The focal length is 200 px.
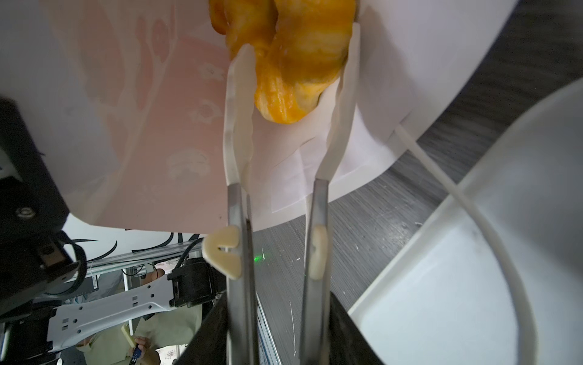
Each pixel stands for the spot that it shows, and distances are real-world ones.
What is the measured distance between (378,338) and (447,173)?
128mm

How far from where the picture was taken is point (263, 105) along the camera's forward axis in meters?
0.152

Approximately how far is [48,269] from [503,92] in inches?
10.54

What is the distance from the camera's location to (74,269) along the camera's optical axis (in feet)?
0.479

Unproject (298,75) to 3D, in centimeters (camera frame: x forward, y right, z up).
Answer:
(13.0, 1.2, 6.5)

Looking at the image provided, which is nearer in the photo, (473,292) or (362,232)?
(473,292)

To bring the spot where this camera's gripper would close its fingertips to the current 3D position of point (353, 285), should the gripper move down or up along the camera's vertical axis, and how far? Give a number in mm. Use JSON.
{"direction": "down", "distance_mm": 33}

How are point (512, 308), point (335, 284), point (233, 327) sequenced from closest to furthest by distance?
point (233, 327), point (512, 308), point (335, 284)

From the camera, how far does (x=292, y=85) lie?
135 millimetres

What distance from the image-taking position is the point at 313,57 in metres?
0.123

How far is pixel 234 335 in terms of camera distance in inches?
2.79

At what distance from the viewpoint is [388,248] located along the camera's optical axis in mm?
146

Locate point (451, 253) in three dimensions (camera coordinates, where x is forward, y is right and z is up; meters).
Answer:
(0.110, 0.094, -0.035)

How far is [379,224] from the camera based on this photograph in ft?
0.494

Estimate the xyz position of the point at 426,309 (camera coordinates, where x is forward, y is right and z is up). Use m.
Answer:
(0.124, 0.091, -0.071)

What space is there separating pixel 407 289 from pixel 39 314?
548 millimetres

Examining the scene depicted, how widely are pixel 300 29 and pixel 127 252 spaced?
870 millimetres

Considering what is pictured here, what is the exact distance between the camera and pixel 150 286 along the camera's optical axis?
1.332 ft

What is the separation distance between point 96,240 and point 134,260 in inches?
5.32

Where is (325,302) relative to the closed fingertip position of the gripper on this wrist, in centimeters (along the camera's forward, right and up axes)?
(-2.3, 1.8, 1.2)

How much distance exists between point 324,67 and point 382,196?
91mm

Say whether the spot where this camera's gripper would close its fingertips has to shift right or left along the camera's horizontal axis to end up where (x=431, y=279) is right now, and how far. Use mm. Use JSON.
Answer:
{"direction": "right", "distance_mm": 91}

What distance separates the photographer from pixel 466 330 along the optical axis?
0.352 ft

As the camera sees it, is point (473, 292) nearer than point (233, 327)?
No

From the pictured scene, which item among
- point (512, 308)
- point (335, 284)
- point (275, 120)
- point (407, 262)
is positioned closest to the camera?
point (512, 308)

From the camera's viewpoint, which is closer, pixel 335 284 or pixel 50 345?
pixel 335 284

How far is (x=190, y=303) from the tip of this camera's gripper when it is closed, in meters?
0.410
